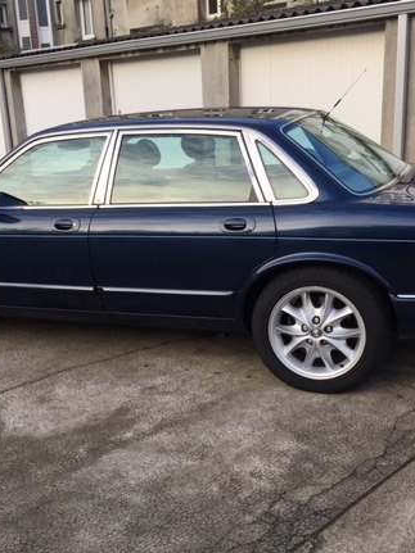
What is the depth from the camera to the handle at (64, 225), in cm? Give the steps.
Edges: (53, 225), (79, 225)
Actual size across the view: about 13.4 cm
Size in the image = 79 - 53 = 26 px
Focal length: about 690 px
Depth = focal length * actual size / size in the image = 690 * 13.4 / 26 = 355.6 cm
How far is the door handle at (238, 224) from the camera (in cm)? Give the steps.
Edges: (222, 224), (254, 224)
Actual size across the view: about 15.3 cm
Size in the image = 254 - 222 = 32 px
Depth = focal length * actual size / size in the image = 690 * 15.3 / 32 = 329.9 cm
